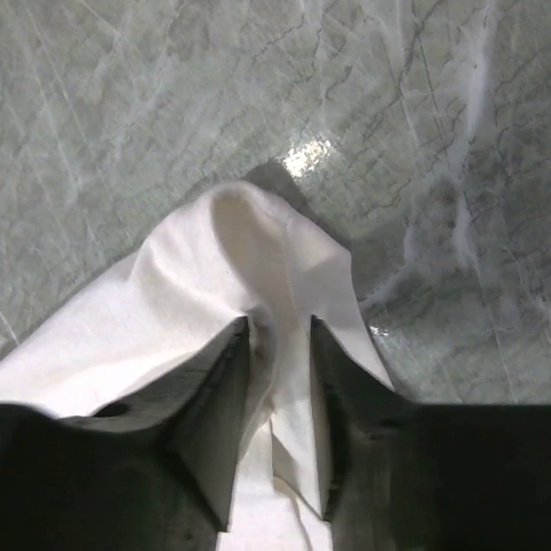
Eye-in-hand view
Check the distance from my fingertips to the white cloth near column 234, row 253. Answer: About 2.9cm.
